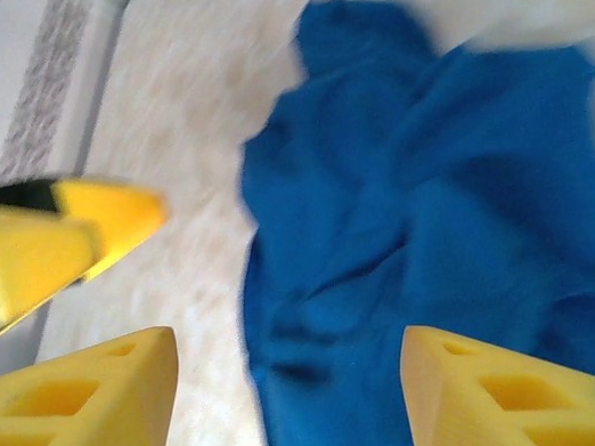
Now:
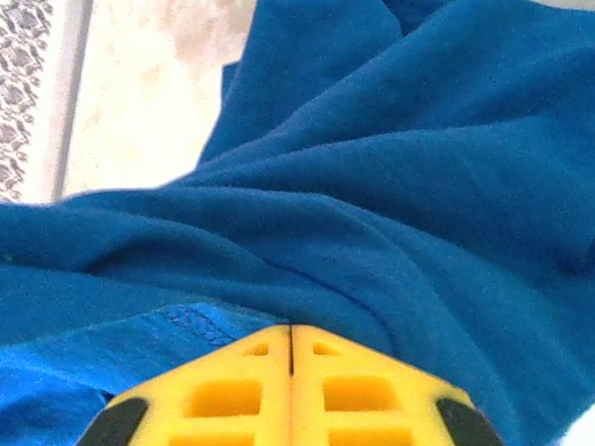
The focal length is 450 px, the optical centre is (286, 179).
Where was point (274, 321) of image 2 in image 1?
moved
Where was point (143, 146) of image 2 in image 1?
hidden
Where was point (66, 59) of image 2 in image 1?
[80, 117]
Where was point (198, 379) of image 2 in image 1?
on the gripper
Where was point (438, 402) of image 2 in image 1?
on the gripper
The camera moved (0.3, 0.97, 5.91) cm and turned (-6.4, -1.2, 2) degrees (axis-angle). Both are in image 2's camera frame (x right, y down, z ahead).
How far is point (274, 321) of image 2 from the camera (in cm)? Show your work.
Match in image 1: it moved, so can't triangulate
Depth by eye ≈ 10.0 cm
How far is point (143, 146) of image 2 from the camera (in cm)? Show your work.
Match in image 1: hidden, so can't triangulate
Depth by eye ≈ 50.4 cm
